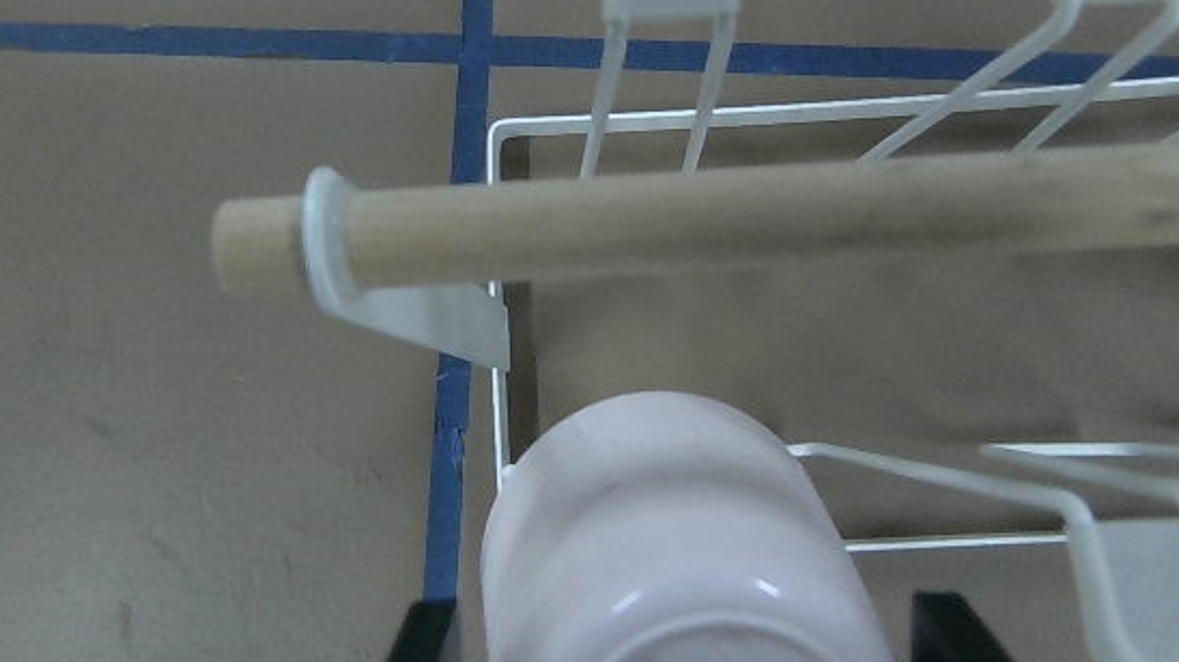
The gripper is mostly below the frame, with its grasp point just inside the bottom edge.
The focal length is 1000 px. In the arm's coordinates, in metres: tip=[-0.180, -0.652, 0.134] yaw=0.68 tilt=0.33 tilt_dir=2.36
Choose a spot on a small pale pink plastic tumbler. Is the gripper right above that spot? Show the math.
Small pale pink plastic tumbler: at (683, 645)
Spot straight below the gripper: (682, 639)
Offset right in the picture ≈ 0.000 m
Offset up in the picture ≈ 0.003 m
Picture right, in the arm's axes = (cos(yaw), sin(yaw)) = (cos(0.68), sin(0.68)) = (0.778, 0.629)
Picture up, in the arm's axes = (-sin(yaw), cos(yaw)) = (-0.629, 0.778)
Move = offset right · picture right + offset up · picture up = 0.000 · (0.778, 0.629) + 0.003 · (-0.629, 0.778) = (-0.002, 0.002) m
Goal = tip + move = (-0.180, -0.652) + (-0.002, 0.002) = (-0.182, -0.650) m
Distance to move = √((-0.002)² + 0.002²) = 0.003 m
Lined up (within 0.02 m)? 0.003 < 0.02, so yes
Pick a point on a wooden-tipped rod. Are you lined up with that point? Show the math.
Wooden-tipped rod: at (777, 211)
Spot straight below the gripper: (682, 639)
Offset right in the picture ≈ 0.013 m
Offset up in the picture ≈ 0.058 m
Picture right, in the arm's axes = (cos(yaw), sin(yaw)) = (cos(0.68), sin(0.68)) = (0.778, 0.629)
Picture up, in the arm's axes = (-sin(yaw), cos(yaw)) = (-0.629, 0.778)
Move = offset right · picture right + offset up · picture up = 0.013 · (0.778, 0.629) + 0.058 · (-0.629, 0.778) = (-0.026, 0.053) m
Goal = tip + move = (-0.180, -0.652) + (-0.026, 0.053) = (-0.206, -0.599) m
Distance to move = √((-0.026)² + 0.053²) = 0.059 m
Lined up (within 0.02 m)? 0.059 ≥ 0.02, so no
